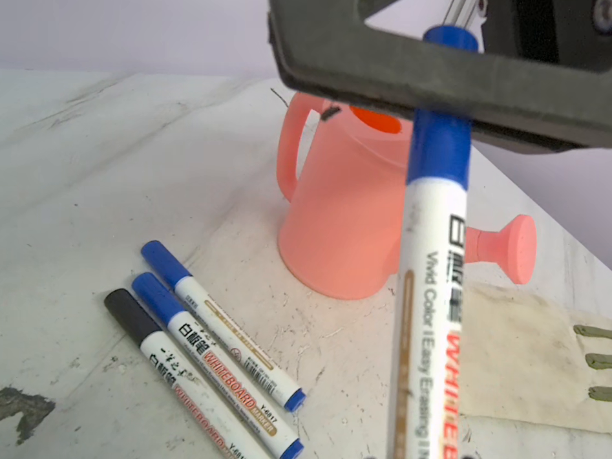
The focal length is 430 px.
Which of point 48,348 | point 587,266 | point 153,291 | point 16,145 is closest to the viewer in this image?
point 48,348

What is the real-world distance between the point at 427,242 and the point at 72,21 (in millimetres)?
430

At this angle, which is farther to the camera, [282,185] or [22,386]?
[282,185]

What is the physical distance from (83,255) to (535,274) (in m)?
0.41

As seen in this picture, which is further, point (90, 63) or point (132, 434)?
point (90, 63)

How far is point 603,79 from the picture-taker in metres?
0.07

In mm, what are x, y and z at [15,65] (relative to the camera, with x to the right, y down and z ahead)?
(-220, -121, 420)

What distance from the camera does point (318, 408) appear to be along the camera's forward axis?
0.27 meters

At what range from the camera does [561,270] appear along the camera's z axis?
464mm

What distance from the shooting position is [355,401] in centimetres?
28.2

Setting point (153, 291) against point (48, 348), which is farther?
point (153, 291)

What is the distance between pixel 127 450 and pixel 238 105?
336mm

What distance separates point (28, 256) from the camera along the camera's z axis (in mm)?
301

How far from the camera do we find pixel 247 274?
333 mm

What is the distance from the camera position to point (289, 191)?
1.244 ft

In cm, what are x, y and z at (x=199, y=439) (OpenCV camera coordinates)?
(-5.2, 10.2, 24.7)

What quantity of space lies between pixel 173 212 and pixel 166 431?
6.11 inches

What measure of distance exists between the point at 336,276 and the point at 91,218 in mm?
163

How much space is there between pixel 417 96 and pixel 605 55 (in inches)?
1.52

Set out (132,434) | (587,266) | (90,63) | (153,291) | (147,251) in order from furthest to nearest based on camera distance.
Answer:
(587,266) > (90,63) > (147,251) > (153,291) > (132,434)

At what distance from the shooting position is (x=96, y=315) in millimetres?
285

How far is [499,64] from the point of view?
0.08m

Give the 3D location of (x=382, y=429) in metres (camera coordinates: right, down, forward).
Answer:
(0.049, 0.118, 0.271)
